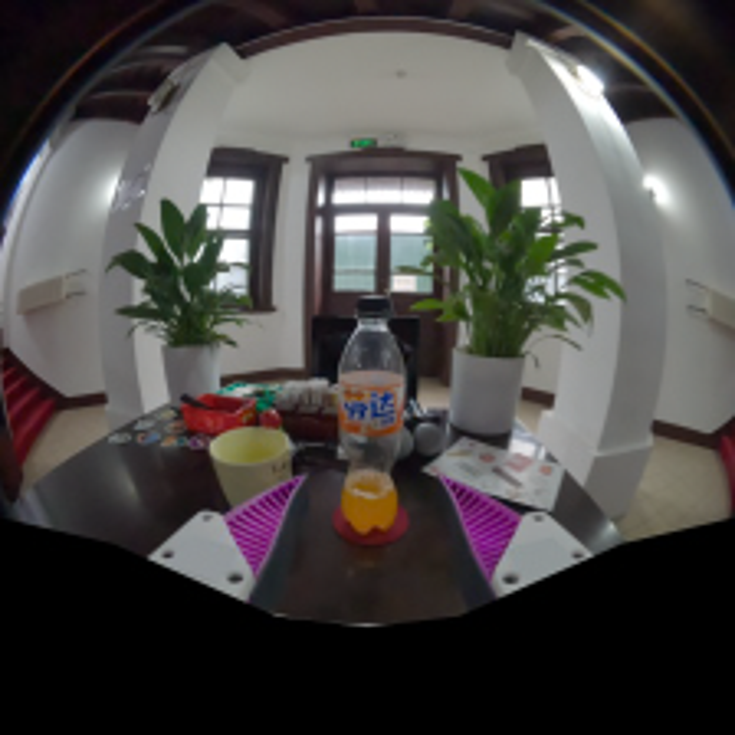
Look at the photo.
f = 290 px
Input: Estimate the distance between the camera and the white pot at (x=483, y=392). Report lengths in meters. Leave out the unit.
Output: 0.47
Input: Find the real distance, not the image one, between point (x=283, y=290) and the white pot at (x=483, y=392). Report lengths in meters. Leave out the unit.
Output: 3.10
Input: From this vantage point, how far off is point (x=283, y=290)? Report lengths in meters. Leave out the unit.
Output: 3.17
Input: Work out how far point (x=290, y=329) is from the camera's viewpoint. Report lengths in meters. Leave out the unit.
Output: 3.29
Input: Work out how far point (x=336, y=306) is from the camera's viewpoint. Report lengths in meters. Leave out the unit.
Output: 3.52
